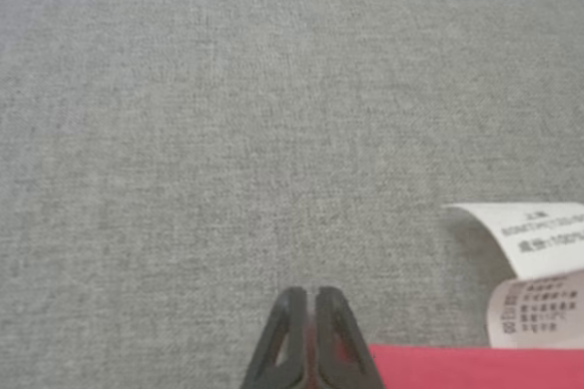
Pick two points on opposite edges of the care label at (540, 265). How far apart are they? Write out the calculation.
True span ≈ 3.4 cm
Edges: (540, 202), (540, 347)
Span in pixels = 347 - 202 = 145 px
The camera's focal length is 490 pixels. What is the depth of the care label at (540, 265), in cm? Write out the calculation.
Depth = focal length · true span / span in pixels = 490 · 3.4 / 145 = 11.5 cm
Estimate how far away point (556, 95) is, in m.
0.147
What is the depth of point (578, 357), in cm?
10.8
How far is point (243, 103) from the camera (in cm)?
13.6
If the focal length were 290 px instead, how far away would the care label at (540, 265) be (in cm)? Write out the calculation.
Depth = focal length · true span / span in pixels = 290 · 3.4 / 145 = 6.8 cm
